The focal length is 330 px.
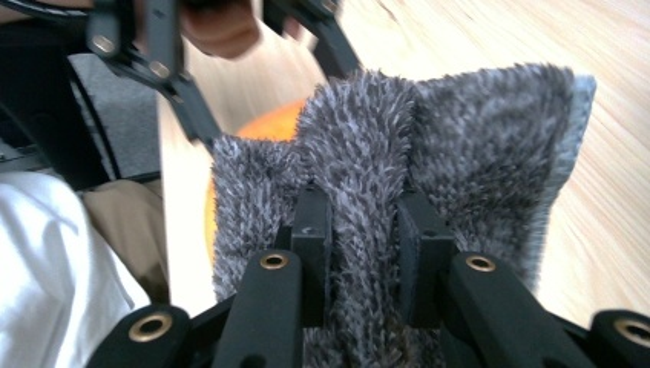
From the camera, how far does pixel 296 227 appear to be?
7.5 centimetres

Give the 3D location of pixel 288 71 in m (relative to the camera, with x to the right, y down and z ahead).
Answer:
(-0.035, -0.112, 0.328)

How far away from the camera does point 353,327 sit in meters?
0.083

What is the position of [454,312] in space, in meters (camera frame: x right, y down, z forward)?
(0.026, 0.026, 0.067)

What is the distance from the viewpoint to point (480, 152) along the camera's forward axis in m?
0.086

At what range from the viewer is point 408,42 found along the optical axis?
1.150ft

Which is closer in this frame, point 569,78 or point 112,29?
point 569,78

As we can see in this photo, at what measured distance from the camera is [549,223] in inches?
8.88

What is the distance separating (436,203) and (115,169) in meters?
0.544

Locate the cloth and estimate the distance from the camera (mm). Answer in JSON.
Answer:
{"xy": [460, 138], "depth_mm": 87}

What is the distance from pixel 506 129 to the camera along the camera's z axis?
84 mm

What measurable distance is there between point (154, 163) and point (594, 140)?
118.6 centimetres

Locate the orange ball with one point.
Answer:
(269, 121)

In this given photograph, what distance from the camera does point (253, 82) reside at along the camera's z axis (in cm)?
32.0

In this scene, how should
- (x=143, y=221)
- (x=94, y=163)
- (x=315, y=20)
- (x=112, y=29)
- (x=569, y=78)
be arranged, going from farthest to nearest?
1. (x=94, y=163)
2. (x=143, y=221)
3. (x=315, y=20)
4. (x=112, y=29)
5. (x=569, y=78)

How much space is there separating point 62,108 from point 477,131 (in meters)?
0.490

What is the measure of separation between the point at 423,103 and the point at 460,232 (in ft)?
0.126

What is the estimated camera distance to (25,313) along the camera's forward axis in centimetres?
22.2

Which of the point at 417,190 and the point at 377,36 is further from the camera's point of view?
the point at 377,36
